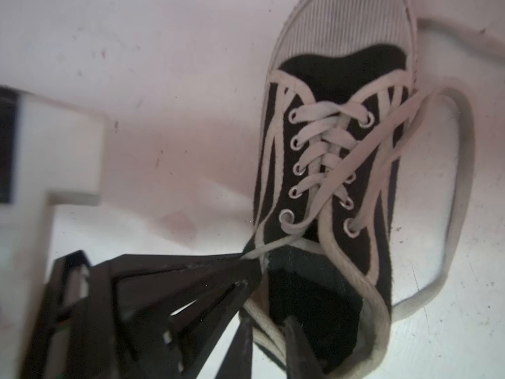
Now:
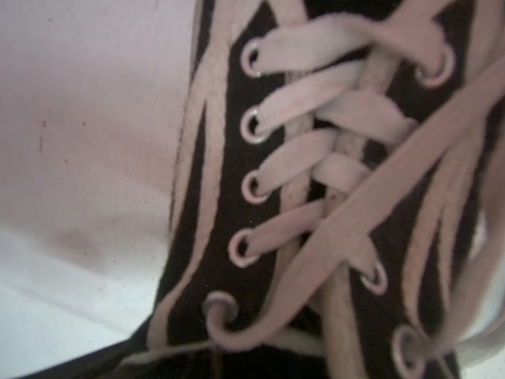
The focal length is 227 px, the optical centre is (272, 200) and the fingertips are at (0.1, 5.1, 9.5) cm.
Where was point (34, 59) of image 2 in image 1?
[163, 117]
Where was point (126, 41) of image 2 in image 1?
[217, 108]
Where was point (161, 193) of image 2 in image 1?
[227, 192]
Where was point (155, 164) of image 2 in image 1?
[225, 174]
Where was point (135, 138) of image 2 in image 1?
[215, 159]
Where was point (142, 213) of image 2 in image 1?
[214, 204]
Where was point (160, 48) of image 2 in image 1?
[235, 111]
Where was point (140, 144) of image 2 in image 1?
[218, 162]
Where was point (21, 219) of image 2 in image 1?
[138, 208]
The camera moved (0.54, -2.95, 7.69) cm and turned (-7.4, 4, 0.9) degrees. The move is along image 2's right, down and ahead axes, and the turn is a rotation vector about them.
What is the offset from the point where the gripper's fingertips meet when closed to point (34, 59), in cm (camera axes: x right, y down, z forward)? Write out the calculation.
In image 1: (163, 117)
Lens distortion: small
With the camera's turn undone = (163, 117) rotated by (7.4, -4, -0.9) degrees = (134, 80)
Parallax in x = 134 - 34 = 100 px
Pixels from centre = 134 - 272 = -138 px
Depth = (focal length * move right - pixels from centre * move ahead) / parallax = (227 * 0.54 - (-138) * 7.69) / 100 = (122.58 - (-1061.22)) / 100 = 1183.8 / 100 = 11.8 cm
Right of the camera ≈ -12.4 cm
Down from the camera ≈ -6.9 cm
From the fingertips = (right, down, depth) - fingertips = (-12.4, -6.9, 11.8) - (0.1, 5.1, 9.5) = (-12.5, -12.0, 2.3) cm
Would closing now pinch that exact spot? no
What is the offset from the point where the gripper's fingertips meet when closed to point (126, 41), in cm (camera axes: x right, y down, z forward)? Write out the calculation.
In image 1: (217, 108)
Lens distortion: small
With the camera's turn undone = (217, 108) rotated by (7.4, -4, -0.9) degrees = (194, 70)
Parallax in x = 194 - 126 = 68 px
Pixels from centre = 194 - 272 = -78 px
Depth = (focal length * move right - pixels from centre * move ahead) / parallax = (227 * 0.54 - (-78) * 7.69) / 68 = (122.58 - (-599.82)) / 68 = 722.4 / 68 = 10.6 cm
Right of the camera ≈ -6.8 cm
Down from the camera ≈ -7.0 cm
From the fingertips = (right, down, depth) - fingertips = (-6.8, -7.0, 10.6) - (0.1, 5.1, 9.5) = (-6.9, -12.1, 1.1) cm
Would closing now pinch that exact spot? no
